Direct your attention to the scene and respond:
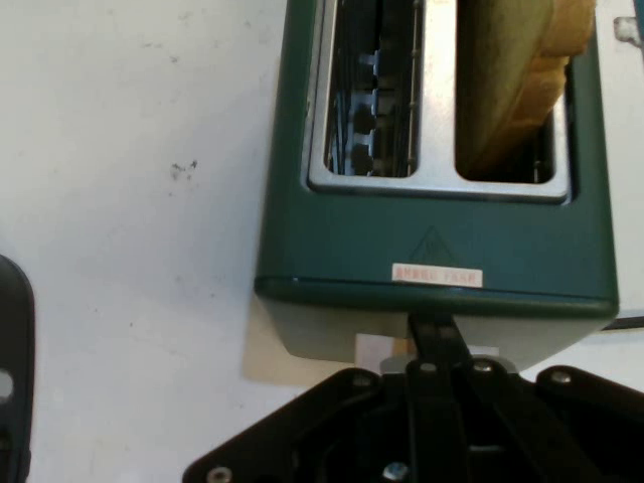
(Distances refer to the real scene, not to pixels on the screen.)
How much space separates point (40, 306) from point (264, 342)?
12.5cm

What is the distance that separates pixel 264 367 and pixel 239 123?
147mm

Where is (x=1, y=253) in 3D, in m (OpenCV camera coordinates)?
(-0.181, 0.007, 0.346)

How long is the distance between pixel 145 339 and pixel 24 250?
0.089 metres

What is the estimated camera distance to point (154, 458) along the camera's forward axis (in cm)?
30.9

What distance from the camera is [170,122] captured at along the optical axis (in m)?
0.370

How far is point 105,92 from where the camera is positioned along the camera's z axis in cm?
37.8

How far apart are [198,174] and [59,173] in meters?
0.082

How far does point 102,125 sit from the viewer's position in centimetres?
37.2

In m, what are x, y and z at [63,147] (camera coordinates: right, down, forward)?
(-0.155, -0.056, 0.368)

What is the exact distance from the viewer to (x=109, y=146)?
367 mm

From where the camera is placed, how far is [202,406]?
1.037 ft

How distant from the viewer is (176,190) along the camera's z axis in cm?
35.6

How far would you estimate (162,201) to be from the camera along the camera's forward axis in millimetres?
354

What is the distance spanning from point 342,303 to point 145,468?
0.177m

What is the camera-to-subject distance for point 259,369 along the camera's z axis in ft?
1.053

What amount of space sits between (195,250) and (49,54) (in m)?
0.164

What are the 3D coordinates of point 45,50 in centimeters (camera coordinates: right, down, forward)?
(-17.5, -12.0, 38.9)
